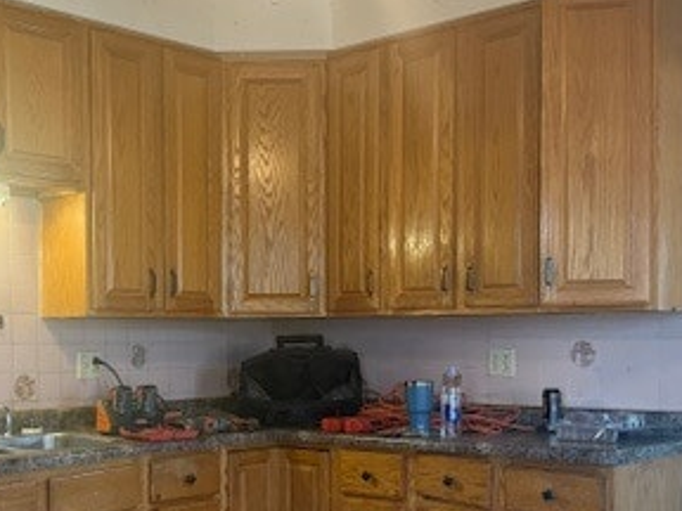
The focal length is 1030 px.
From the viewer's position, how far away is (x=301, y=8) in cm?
428

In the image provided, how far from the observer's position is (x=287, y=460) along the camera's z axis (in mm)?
3944

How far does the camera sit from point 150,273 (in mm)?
3883

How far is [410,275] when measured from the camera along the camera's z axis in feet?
13.0

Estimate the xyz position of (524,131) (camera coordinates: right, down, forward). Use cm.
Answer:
(62, -42, 369)

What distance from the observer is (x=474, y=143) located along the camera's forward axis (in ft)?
12.6

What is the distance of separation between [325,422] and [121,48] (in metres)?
1.59

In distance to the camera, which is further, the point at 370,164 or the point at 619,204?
the point at 370,164

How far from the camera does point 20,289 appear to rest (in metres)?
3.77

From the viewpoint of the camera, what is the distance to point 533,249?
3620 millimetres

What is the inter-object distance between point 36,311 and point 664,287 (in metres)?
2.21

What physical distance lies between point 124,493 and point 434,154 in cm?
168

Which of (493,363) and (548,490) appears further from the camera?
(493,363)

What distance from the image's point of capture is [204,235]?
4081mm

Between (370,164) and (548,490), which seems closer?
(548,490)

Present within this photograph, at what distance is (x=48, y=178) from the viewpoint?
3.56 metres

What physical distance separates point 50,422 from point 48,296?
0.47 metres

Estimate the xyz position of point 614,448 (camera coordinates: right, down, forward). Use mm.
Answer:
(811, 580, 3140)

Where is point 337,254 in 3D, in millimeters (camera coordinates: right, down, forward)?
(-20, -1, 4218)

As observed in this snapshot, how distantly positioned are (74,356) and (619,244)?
2029 millimetres

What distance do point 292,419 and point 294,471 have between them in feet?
0.69
